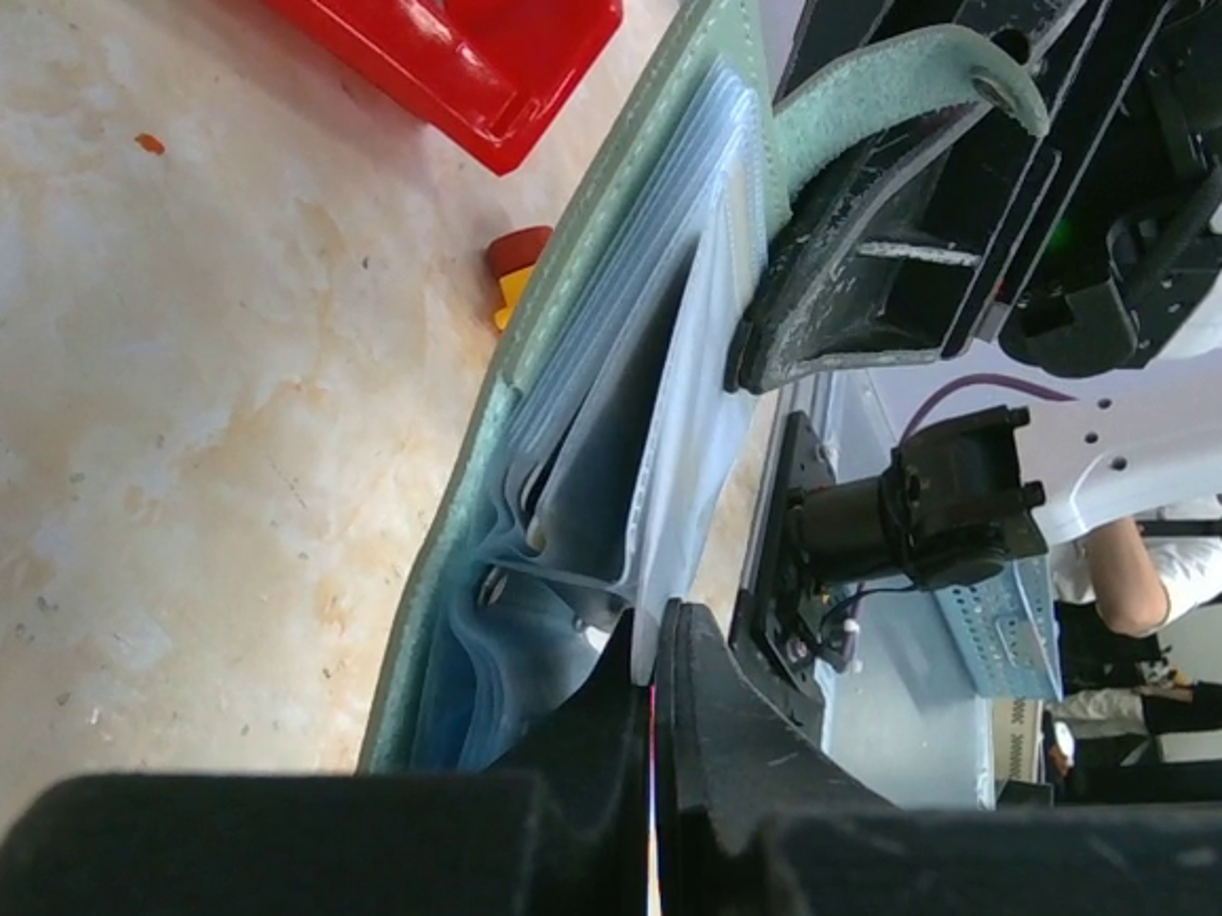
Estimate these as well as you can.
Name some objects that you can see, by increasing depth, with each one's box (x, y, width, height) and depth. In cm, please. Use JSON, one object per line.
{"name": "red plastic tray", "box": [266, 0, 357, 175], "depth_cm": 29.8}
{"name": "red and yellow toy", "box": [485, 226, 68, 105], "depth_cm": 33.9}

